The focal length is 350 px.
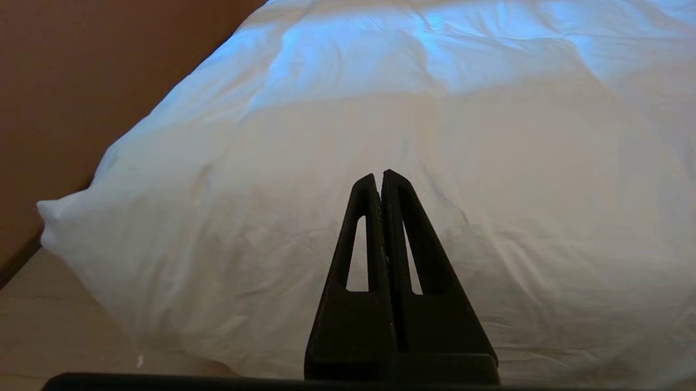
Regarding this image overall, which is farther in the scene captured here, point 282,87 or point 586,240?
point 282,87

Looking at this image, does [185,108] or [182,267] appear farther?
[185,108]

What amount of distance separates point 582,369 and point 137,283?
0.653 m

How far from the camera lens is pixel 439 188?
0.470m

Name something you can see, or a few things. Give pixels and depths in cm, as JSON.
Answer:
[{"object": "duvet", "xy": [412, 162], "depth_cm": 49.1}]

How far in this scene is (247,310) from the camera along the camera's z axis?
53.8 centimetres

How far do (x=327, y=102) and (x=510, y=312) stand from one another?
41.1cm

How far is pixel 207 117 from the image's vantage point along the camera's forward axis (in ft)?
1.831

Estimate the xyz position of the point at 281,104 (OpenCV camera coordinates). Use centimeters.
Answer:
(-11.2, -15.5, 57.4)

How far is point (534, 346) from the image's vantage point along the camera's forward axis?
0.477m

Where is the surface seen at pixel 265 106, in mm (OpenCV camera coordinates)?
(-139, -151, 573)

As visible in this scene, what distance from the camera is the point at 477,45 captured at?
0.755m

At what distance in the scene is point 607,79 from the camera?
0.641m

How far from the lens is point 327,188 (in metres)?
0.481

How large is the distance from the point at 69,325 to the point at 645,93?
140.1 cm

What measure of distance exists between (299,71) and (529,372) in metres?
0.625

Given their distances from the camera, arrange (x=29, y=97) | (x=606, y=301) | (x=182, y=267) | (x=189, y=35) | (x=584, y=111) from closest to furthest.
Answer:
1. (x=606, y=301)
2. (x=182, y=267)
3. (x=584, y=111)
4. (x=29, y=97)
5. (x=189, y=35)

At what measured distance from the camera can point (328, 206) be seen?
0.475 metres
